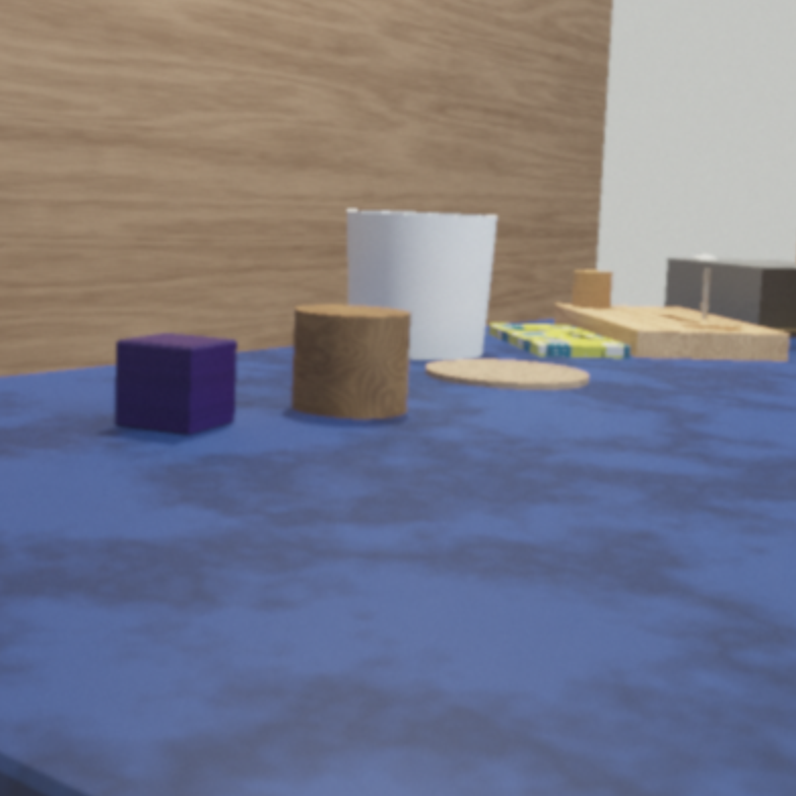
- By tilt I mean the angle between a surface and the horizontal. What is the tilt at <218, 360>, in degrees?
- ~90°.
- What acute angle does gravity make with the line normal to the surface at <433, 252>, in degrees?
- ~87°.
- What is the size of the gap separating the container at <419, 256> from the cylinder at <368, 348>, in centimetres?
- ~17cm.
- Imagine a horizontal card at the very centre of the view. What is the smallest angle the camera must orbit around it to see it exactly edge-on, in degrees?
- ~9°.
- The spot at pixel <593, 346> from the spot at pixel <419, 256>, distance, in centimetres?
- ~15cm.
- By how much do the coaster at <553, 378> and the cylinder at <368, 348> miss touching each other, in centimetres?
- ~8cm.
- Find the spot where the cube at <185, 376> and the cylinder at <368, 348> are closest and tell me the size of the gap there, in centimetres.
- ~4cm.
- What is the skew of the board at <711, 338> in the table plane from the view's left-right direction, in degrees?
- ~81°.
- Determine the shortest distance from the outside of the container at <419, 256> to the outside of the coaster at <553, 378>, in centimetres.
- ~3cm.
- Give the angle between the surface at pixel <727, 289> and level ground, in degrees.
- ~90°.
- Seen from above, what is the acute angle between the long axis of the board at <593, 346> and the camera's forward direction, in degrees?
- ~11°.
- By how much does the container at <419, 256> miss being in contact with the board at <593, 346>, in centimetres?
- ~4cm.
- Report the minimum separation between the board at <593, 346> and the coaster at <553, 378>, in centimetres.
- ~7cm.
